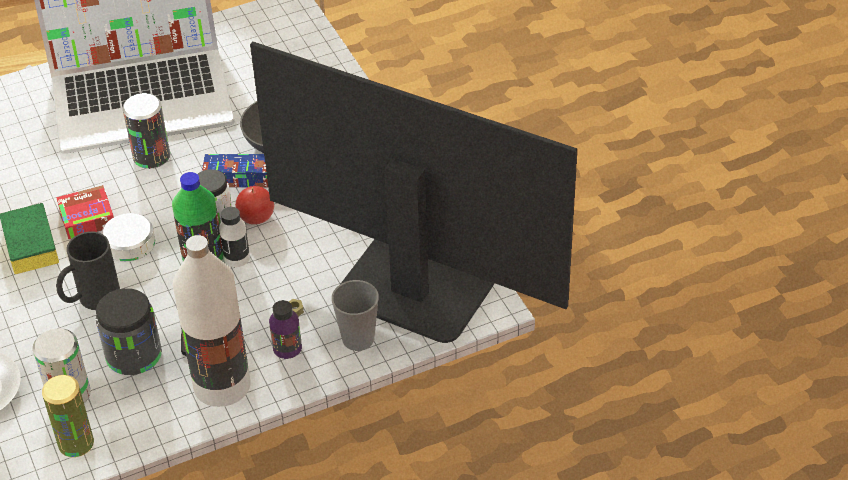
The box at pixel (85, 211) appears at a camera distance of 2.72 metres.
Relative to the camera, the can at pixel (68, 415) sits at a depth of 2.33 metres.
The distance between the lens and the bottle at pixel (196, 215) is 2.57 metres.
